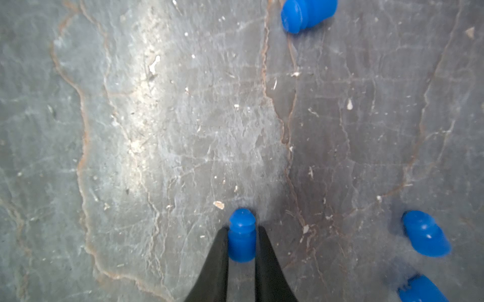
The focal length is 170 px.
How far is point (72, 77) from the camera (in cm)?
8.0
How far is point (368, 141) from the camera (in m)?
0.10
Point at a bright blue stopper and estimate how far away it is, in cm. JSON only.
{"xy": [301, 13], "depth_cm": 7.4}
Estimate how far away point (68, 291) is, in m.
0.10
